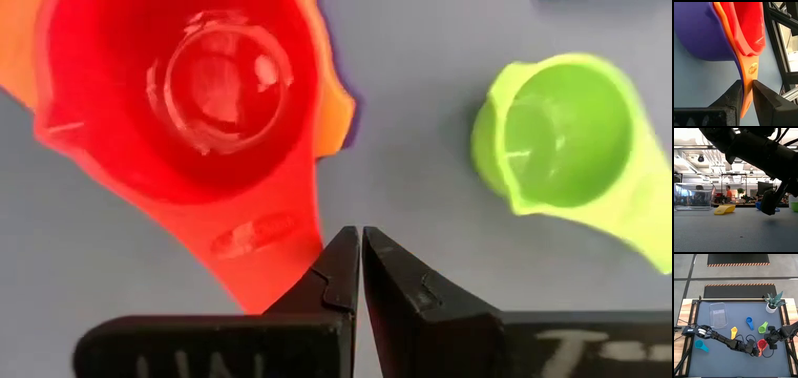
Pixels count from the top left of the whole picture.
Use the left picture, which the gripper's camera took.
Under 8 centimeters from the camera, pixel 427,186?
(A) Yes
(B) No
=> (B)
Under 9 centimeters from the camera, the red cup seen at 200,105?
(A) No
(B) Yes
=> (A)
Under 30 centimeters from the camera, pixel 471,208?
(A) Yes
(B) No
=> (A)
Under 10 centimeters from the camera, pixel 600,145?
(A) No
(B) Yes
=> (A)
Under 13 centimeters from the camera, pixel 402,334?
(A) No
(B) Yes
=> (B)
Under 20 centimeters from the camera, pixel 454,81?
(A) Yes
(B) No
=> (A)
